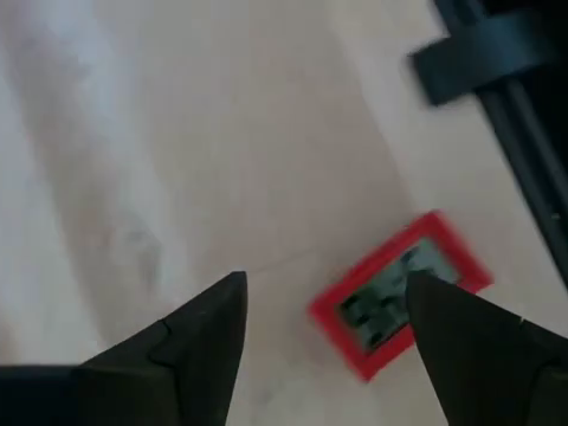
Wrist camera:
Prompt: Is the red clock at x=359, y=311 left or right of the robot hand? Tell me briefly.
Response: right

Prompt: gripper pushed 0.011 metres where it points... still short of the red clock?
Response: yes

